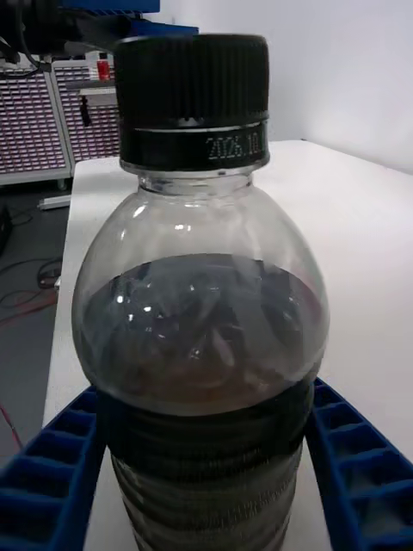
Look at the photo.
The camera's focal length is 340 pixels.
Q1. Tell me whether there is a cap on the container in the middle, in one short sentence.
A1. Yes, it has a cap on.

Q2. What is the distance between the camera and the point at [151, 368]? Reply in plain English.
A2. The point at [151, 368] has a depth from the camera of 8.1 centimetres.

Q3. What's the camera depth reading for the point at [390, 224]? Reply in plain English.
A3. In camera coordinates, the point at [390, 224] has a depth of 43.1 centimetres.

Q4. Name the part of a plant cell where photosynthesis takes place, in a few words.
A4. The chloroplast

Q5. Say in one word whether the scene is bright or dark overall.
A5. Bright

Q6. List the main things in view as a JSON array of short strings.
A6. ["bottle with dark liquid", "white table", "blue gripper fingers", "rack of small bins", "cables on the floor", "white wall"]

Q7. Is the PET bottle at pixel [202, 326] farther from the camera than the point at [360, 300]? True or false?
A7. False

